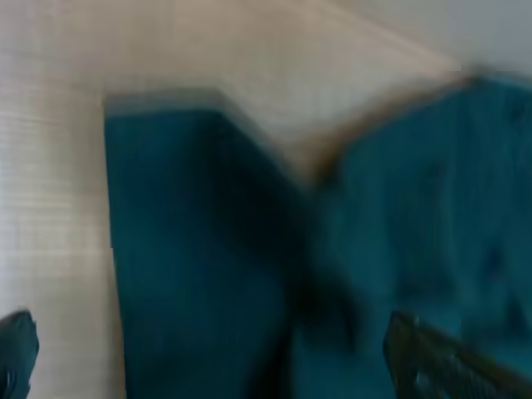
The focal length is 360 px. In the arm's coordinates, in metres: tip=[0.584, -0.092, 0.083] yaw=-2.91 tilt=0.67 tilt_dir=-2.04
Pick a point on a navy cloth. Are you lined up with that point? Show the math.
Navy cloth: pixel (270, 269)
Spot straight below the gripper: (127, 275)
Gap right in the picture ≈ 0.085 m
Gap up in the picture ≈ -0.003 m
Picture right, in the arm's axes = (cos(yaw), sin(yaw)) = (cos(-2.91), sin(-2.91)) = (-0.973, -0.230)
Picture up, in the arm's axes = (-sin(yaw), cos(yaw)) = (0.230, -0.973)
Move = gap right * picture right + gap up * picture up = 0.085 * (-0.973, -0.230) + (-0.003) * (0.230, -0.973) = (-0.083, -0.017) m
Target = tip + move = (0.584, -0.092) + (-0.083, -0.017) = (0.501, -0.109) m
Length of the move = sqrt((-0.083)^2 + (-0.017)^2) = 0.085 m
Lined up (within 0.02 m)? 0.085 >= 0.02, so no
